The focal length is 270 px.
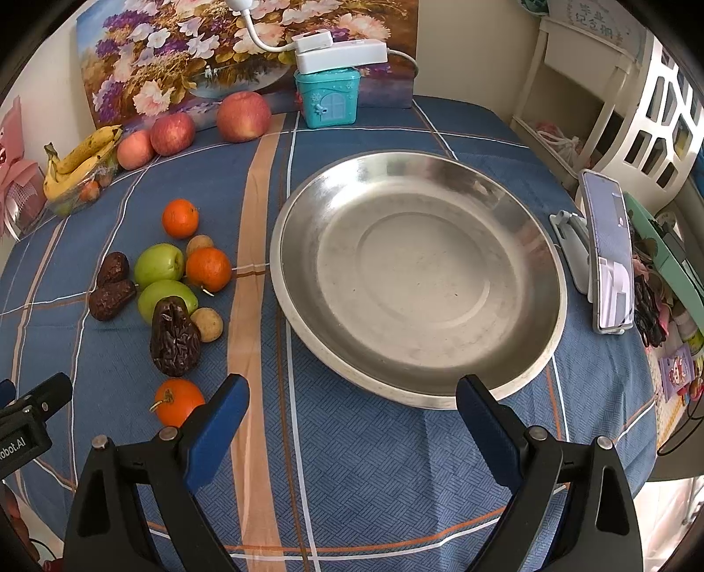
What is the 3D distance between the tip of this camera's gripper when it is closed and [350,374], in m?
0.008

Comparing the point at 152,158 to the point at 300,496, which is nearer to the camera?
the point at 300,496

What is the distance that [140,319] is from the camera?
183 millimetres

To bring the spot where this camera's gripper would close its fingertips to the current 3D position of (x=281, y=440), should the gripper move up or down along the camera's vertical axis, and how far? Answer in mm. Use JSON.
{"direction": "down", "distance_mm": 49}

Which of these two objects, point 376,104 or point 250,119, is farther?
point 376,104

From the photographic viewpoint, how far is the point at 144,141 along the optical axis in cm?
27.3

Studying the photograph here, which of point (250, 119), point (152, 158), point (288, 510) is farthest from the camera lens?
point (152, 158)

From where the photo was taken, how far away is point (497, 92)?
1.196 feet

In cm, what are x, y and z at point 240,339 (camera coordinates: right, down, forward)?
(-7.8, 2.6, 17.9)

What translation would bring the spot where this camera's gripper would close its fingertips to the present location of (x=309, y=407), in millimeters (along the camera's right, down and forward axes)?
(-27, 29, 30)

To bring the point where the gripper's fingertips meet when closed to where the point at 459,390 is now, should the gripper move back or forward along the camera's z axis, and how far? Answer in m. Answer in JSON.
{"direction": "back", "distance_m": 0.027}

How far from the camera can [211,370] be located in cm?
16.7

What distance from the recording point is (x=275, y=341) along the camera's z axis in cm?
17.8

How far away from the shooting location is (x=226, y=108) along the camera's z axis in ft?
0.83

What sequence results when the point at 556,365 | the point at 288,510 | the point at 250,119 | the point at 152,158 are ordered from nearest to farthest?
1. the point at 288,510
2. the point at 556,365
3. the point at 250,119
4. the point at 152,158

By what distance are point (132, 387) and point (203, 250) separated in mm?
127

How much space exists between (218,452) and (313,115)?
0.37m

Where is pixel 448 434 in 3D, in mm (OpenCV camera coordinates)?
(62, 84, 149)

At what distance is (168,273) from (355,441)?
0.18 metres

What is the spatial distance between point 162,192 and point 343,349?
0.29 metres

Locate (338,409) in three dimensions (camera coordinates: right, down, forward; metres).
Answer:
(-0.008, 0.067, 0.159)

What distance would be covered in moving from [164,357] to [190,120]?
1.191ft

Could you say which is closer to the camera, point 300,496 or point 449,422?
point 300,496

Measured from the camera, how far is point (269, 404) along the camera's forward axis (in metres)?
0.16

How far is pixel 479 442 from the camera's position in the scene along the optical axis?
8.0 centimetres

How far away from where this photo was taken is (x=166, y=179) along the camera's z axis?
266 mm

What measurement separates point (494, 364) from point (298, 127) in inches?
14.47
